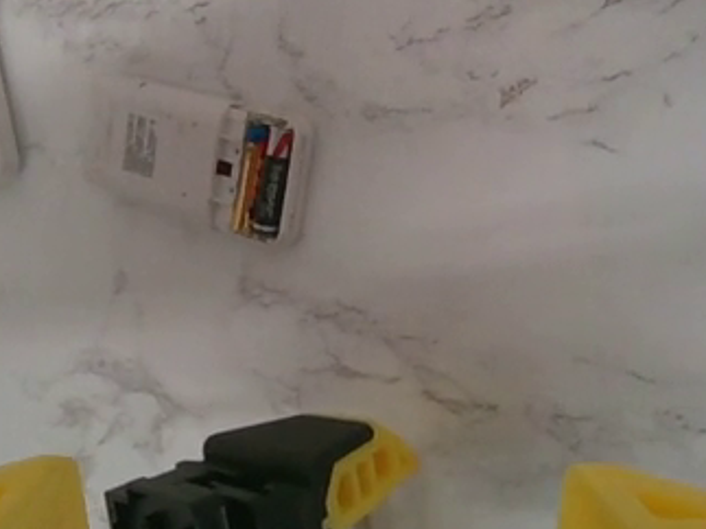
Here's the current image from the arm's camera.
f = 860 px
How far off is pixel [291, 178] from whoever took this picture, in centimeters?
~33.1 centimeters
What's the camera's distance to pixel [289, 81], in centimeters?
~33.8 centimeters
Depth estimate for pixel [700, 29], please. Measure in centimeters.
~24.3 centimeters
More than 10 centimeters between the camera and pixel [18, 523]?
no
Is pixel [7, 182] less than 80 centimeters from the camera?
yes
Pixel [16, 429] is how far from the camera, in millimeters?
~484 millimeters
